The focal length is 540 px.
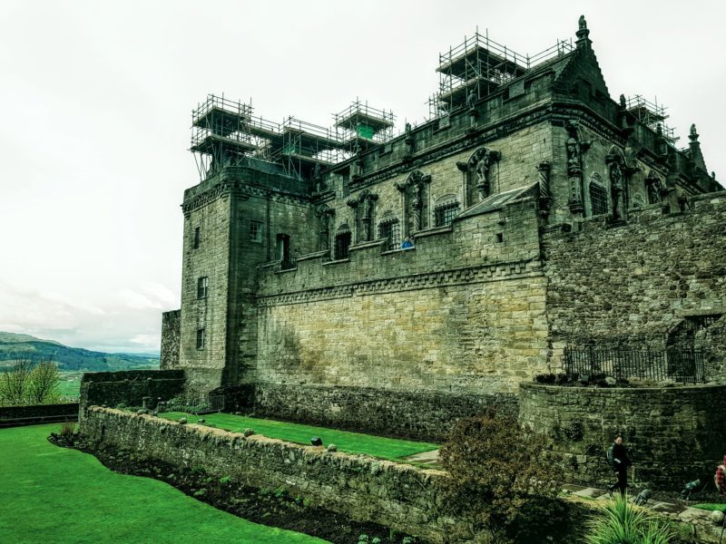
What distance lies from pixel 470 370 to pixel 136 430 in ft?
42.1

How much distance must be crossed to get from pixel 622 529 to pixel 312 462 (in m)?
7.74

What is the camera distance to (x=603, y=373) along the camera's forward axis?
590 inches

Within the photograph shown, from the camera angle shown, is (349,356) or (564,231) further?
(349,356)

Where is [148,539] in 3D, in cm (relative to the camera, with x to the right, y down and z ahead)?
(-470, 587, 1181)

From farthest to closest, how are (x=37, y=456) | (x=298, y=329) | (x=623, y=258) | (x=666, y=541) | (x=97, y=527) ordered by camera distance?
(x=298, y=329) → (x=37, y=456) → (x=623, y=258) → (x=97, y=527) → (x=666, y=541)

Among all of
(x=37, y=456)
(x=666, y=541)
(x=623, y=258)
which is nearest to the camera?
(x=666, y=541)

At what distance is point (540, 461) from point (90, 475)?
14.6 m

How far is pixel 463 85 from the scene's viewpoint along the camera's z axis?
109 feet

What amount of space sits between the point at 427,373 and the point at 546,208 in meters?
7.09

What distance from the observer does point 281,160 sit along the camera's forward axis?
39.4 m

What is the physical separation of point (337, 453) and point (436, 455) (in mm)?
3431

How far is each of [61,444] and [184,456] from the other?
878 cm

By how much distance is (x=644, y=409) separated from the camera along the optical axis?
11.6 metres

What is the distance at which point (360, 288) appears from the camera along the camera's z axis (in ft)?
75.2

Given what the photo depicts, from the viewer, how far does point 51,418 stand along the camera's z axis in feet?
100

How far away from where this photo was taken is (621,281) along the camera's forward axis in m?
15.4

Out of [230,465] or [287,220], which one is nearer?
[230,465]

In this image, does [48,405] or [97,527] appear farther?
[48,405]

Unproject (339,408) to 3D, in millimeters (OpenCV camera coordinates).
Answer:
(-990, 5842, 23094)

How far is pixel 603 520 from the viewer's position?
8.88 metres

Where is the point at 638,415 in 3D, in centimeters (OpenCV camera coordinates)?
(591, 309, 1159)

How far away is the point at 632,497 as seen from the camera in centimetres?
980
